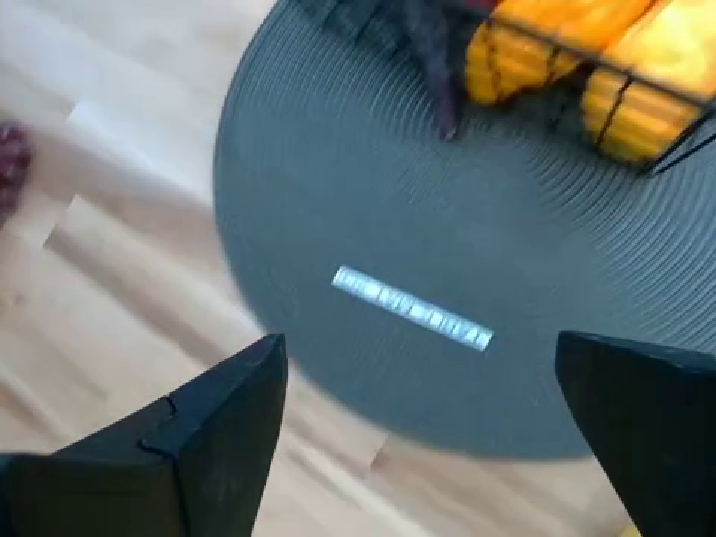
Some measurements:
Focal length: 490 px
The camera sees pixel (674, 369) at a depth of 7.1 centimeters.
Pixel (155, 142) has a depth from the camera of 35.2 centimeters.
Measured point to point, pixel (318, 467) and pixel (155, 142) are 24.9 centimeters apart.
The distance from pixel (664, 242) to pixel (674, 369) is 22.3 centimeters.
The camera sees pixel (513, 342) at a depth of 26.5 centimeters.
